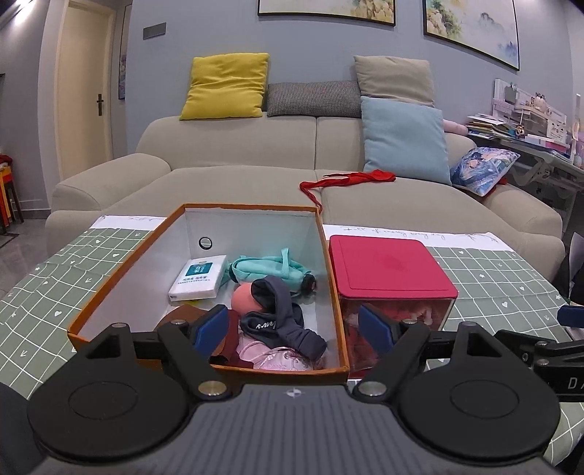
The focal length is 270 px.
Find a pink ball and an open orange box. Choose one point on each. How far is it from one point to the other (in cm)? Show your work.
Pink ball: at (244, 297), depth ≈ 30.8 cm
Open orange box: at (116, 292), depth ≈ 22.0 cm
Gap across the image ≈ 11.6 cm
Depth gap = 30.8 - 22.0 = 8.8 cm
Total distance = sqrt(gap across the image^2 + depth gap^2) = sqrt(11.6^2 + 8.8^2) = 14.6 cm
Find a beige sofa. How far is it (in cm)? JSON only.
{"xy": [256, 152], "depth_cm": 122.5}
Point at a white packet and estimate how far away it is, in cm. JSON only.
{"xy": [199, 273], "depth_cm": 36.8}
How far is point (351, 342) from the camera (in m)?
0.243
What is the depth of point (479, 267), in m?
0.473
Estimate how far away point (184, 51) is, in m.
1.190
